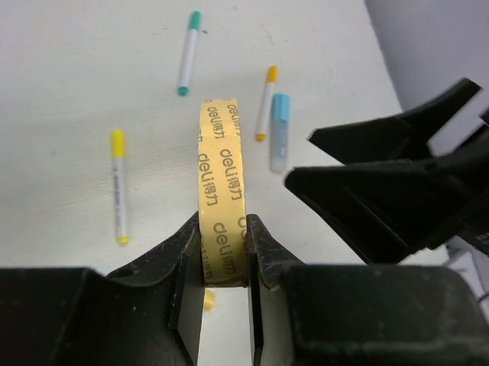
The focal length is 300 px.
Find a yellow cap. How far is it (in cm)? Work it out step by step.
Pixel: (118, 135)
Opposite edges: (117, 129), (119, 157)
Size in the image = sqrt((119 - 117)^2 + (157 - 129)^2) = 28 px
Actual size ≈ 3.1 cm
Distance from the camera = focal length * actual size / size in the image = 300 * 3.1 / 28 = 33.2 cm
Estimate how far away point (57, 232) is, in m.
0.294
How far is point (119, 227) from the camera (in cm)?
31.9
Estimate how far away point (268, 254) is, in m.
0.091
